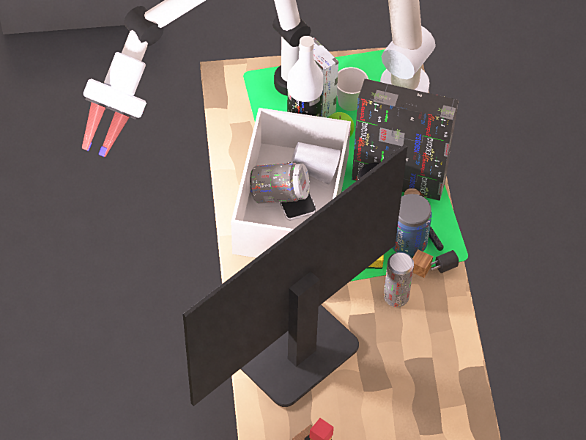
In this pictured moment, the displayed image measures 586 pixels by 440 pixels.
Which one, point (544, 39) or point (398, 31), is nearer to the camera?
point (398, 31)

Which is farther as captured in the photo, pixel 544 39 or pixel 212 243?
pixel 544 39

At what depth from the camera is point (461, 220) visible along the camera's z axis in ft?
14.089

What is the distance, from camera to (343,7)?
15.530 feet

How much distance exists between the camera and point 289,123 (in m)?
3.300

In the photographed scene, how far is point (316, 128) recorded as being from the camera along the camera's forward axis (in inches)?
129.83

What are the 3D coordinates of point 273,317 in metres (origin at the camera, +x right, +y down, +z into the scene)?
(-0.037, 0.184, 2.887)

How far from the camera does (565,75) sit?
4.593 meters

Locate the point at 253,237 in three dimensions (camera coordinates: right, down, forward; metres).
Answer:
(-0.081, 0.037, 3.152)

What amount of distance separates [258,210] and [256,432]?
520 millimetres

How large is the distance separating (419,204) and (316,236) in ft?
1.368

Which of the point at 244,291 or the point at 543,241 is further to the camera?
the point at 543,241

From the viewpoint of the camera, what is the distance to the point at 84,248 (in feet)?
13.860

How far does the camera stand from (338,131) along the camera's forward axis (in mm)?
3293

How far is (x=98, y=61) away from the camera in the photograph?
4.601 metres

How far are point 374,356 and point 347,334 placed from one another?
2.79 inches

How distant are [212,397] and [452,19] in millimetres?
1479

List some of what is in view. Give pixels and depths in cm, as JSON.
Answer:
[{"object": "can", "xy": [398, 279], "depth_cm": 305.8}, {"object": "jar", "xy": [413, 224], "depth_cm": 311.8}]
